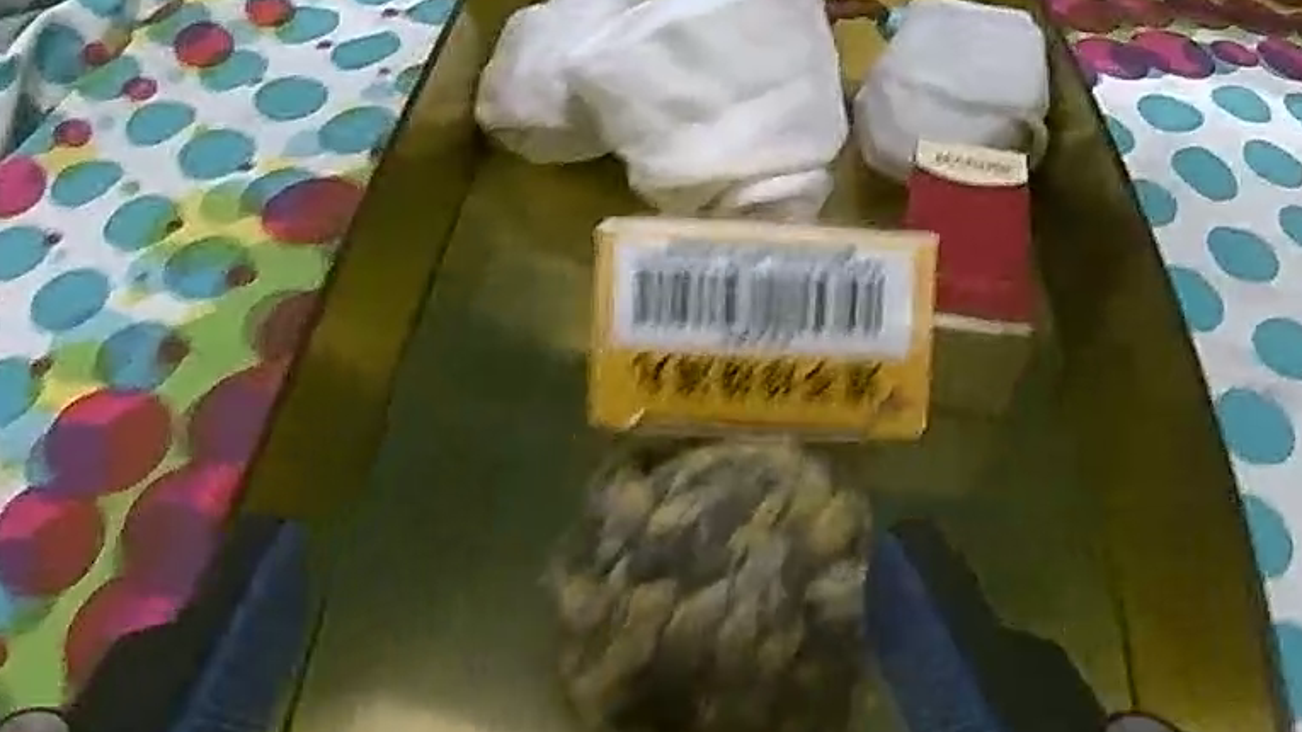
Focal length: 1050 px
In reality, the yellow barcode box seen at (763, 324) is 0.03 meters wide.
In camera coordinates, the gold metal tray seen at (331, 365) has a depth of 0.18 meters.
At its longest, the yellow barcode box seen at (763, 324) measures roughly 0.05 meters.
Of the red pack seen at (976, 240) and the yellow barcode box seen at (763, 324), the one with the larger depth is the red pack.
